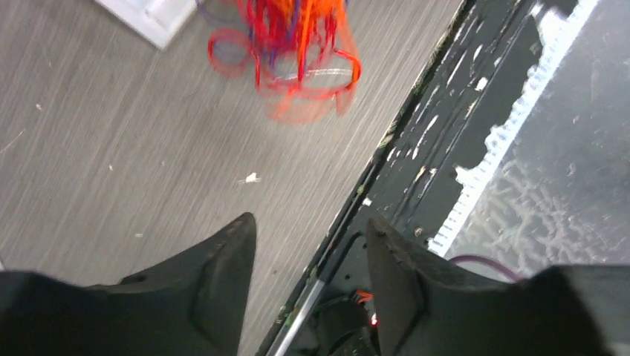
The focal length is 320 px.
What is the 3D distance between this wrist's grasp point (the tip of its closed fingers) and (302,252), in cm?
20.9

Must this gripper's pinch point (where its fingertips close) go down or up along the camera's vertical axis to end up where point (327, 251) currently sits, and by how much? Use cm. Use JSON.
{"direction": "down", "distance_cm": 6.1}

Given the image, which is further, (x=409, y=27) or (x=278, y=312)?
(x=278, y=312)

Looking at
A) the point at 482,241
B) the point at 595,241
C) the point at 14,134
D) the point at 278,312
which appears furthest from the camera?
the point at 595,241

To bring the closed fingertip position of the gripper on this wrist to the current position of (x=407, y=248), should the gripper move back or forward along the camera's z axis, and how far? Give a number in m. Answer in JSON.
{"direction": "back", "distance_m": 0.049}

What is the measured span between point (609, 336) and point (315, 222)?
1.037 feet

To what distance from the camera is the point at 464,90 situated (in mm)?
344

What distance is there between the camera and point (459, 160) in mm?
359

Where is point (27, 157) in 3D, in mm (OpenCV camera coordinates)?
(-250, -20, 277)

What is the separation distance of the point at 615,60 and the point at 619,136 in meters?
0.093

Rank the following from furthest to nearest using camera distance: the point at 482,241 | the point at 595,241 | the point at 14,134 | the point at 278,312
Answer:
the point at 595,241 → the point at 482,241 → the point at 278,312 → the point at 14,134

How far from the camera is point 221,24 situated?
285 mm

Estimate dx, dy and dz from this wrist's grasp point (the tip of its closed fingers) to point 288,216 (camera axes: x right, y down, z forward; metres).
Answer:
(-0.025, 0.021, 0.188)

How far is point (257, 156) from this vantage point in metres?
0.316

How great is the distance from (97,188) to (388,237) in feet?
0.955

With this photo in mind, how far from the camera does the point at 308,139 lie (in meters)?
0.323

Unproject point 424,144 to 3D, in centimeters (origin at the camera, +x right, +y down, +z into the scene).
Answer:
(12.0, -3.8, 34.9)

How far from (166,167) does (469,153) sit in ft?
1.048

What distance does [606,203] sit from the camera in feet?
1.360

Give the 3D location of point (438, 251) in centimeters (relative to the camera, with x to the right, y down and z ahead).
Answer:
(14.7, 8.4, 37.9)

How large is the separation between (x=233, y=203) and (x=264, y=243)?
0.179ft

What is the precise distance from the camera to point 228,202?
32.1 cm

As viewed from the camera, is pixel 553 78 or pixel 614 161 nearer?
pixel 553 78

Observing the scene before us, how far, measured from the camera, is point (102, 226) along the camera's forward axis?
30.2 cm

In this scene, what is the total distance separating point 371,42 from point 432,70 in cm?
7.2

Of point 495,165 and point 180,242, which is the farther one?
point 495,165

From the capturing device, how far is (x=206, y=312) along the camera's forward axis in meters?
0.082
